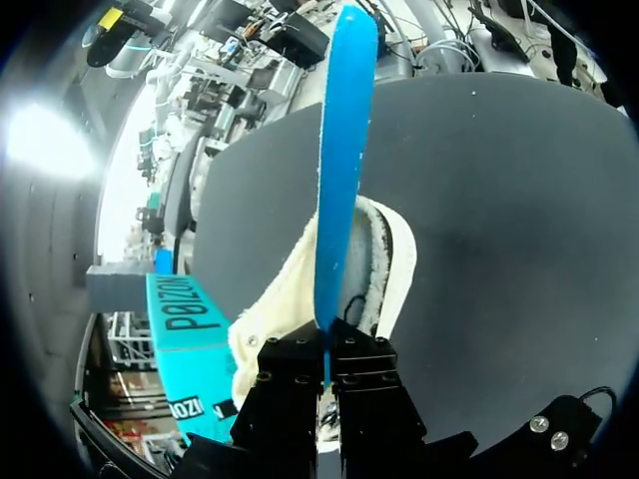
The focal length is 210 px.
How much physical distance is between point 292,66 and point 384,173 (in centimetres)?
211.1

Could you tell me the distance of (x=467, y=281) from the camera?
12.4cm

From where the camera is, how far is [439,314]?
5.32 inches

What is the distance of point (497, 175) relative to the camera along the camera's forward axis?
111mm

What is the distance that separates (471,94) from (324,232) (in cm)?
19.2

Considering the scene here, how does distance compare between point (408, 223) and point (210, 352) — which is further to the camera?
point (210, 352)

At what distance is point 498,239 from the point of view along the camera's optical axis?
0.111m

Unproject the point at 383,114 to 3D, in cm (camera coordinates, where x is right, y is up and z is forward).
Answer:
(6.0, 13.4, 18.0)

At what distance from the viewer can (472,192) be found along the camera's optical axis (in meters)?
0.125

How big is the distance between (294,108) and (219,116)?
1.646 meters

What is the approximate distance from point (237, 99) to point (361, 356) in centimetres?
254.0

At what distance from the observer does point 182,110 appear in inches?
96.20

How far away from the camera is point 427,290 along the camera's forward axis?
14.4 cm

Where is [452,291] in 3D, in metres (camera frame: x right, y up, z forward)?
(0.092, -0.034, 0.131)

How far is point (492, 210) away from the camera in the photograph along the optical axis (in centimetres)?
11.5

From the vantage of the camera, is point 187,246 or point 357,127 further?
point 187,246

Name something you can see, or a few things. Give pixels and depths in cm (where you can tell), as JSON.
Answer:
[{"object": "shoe", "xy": [383, 258]}, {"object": "insole", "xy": [339, 159], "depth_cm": 6.1}]

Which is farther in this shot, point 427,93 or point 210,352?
point 210,352
